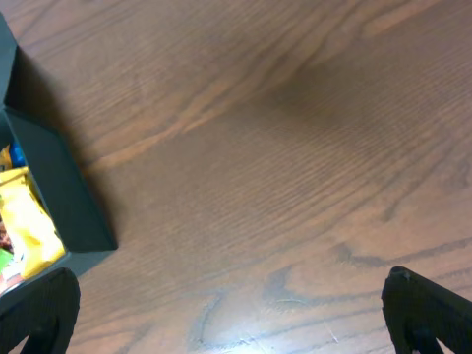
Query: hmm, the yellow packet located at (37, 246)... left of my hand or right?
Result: left
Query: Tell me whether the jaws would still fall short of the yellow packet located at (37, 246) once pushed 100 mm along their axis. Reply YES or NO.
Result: YES
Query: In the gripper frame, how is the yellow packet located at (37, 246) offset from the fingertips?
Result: left 184 mm, down 119 mm, forward 178 mm
